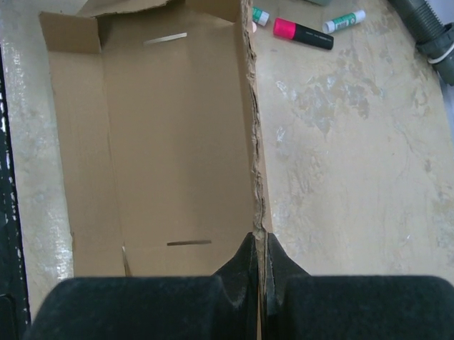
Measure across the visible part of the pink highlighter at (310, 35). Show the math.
True size ≈ 10.5 cm
Endpoints: (274, 25), (333, 42)
Size in the image = √((333 − 274)² + (42 − 25)²) = 61 px
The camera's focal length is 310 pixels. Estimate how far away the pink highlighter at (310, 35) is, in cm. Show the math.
Depth = focal length × true size ÷ size in the image = 310 × 10.5 ÷ 61 = 53.4 cm
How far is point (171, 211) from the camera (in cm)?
40.3
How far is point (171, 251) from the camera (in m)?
0.400
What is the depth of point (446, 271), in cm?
55.0
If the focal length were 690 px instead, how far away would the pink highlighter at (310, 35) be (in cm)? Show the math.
Depth = focal length × true size ÷ size in the image = 690 × 10.5 ÷ 61 = 118.8 cm
